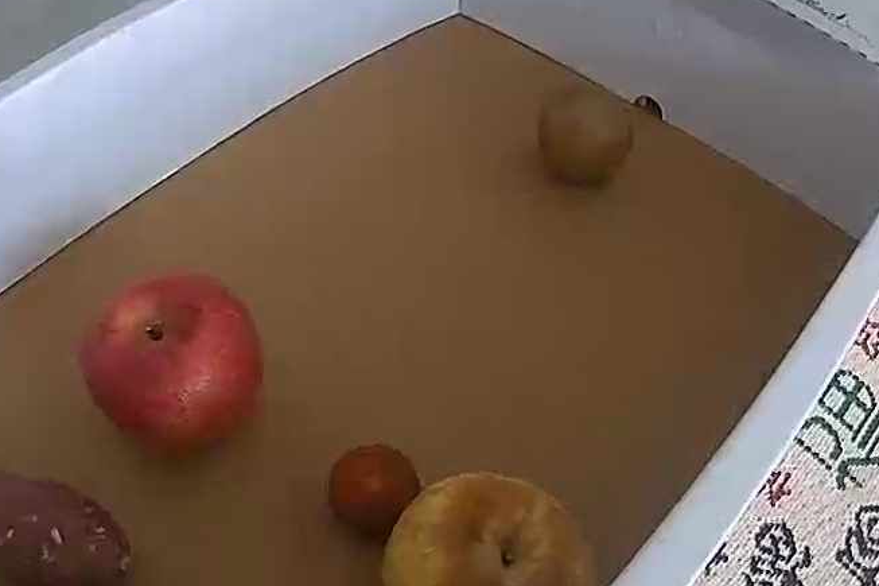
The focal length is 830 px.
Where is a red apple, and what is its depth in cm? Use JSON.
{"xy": [172, 363], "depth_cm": 26.2}
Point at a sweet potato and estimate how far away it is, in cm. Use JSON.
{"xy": [38, 534], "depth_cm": 24.5}
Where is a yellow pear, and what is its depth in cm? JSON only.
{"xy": [489, 574], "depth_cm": 22.2}
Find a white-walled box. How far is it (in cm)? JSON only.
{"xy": [796, 412], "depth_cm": 20.7}
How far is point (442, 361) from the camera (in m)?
0.33
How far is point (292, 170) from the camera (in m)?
0.39
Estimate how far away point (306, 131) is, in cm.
40.8
